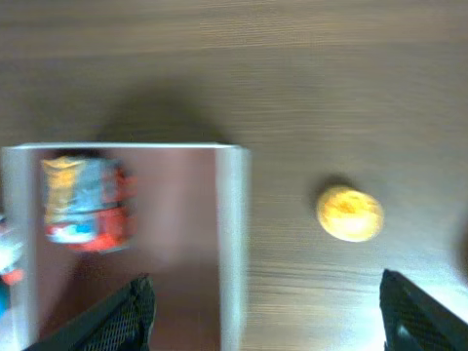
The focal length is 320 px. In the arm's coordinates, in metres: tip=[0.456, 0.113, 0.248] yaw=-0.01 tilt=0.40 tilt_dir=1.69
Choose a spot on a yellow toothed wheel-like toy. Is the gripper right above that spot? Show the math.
Yellow toothed wheel-like toy: at (350, 213)
Where the gripper would land: (273, 197)
Offset right in the image ≈ 0.078 m
Offset up in the image ≈ -0.011 m
Image right, in the arm's axes = (cos(yaw), sin(yaw)) = (cos(-0.01), sin(-0.01)) = (1.000, -0.010)
Image up, in the arm's axes = (-sin(yaw), cos(yaw)) = (0.010, 1.000)
Move = offset right * image right + offset up * image up = 0.078 * (1.000, -0.010) + (-0.011) * (0.010, 1.000) = (0.078, -0.012) m
Goal = tip + move = (0.456, 0.113) + (0.078, -0.012) = (0.534, 0.101) m
Distance to move = sqrt(0.078^2 + (-0.012)^2) = 0.079 m
Lined up (within 0.02 m)? 0.079 >= 0.02, so no
